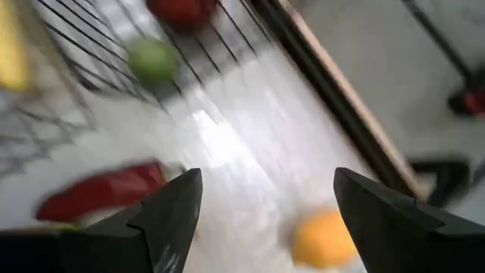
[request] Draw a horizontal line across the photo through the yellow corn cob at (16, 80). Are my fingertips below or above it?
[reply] In the photo, the fingertips are below the yellow corn cob at (16, 80).
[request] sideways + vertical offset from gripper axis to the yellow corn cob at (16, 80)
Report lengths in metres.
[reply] You'd move 0.230 m left and 0.025 m up.
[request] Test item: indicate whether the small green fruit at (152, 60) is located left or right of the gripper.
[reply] I'm going with left.
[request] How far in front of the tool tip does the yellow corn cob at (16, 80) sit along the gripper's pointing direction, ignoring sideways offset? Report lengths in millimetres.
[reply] Still 144 mm.
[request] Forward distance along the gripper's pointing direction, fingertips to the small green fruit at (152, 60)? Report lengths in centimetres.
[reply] Close to 16.3 cm.
